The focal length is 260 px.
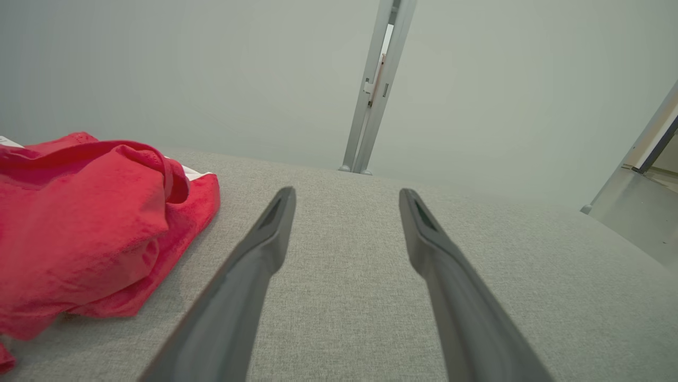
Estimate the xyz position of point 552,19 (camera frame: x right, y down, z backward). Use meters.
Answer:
(0.563, -0.430, -0.649)

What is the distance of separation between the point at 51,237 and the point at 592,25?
1108 millimetres

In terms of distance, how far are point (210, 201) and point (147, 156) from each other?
0.09 meters

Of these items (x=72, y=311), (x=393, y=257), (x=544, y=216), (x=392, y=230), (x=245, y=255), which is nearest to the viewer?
(x=245, y=255)

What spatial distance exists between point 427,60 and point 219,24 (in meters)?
0.53

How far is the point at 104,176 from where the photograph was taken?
6.52 inches

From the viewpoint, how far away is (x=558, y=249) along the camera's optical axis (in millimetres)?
396

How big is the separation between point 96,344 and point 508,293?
14.84 inches

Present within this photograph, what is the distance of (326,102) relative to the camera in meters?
0.71

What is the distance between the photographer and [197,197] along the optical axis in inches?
10.58

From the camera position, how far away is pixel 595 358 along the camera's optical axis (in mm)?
238

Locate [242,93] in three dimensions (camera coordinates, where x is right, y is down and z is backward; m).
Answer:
(-0.253, -0.237, -0.679)

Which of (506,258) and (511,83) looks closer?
(506,258)

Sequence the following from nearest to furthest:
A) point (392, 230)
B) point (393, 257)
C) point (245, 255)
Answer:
point (245, 255)
point (393, 257)
point (392, 230)

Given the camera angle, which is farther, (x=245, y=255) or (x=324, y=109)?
(x=324, y=109)

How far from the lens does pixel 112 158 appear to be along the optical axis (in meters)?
0.17

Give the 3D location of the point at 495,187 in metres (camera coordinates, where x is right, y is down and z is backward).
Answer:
(0.555, 0.016, -0.905)

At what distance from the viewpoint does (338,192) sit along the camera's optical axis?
0.40 metres

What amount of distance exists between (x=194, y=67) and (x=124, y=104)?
0.22 m

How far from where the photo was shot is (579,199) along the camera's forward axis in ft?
3.19

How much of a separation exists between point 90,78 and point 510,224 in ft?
3.24

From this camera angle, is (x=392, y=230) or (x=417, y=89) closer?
(x=392, y=230)

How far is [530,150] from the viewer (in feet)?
2.76
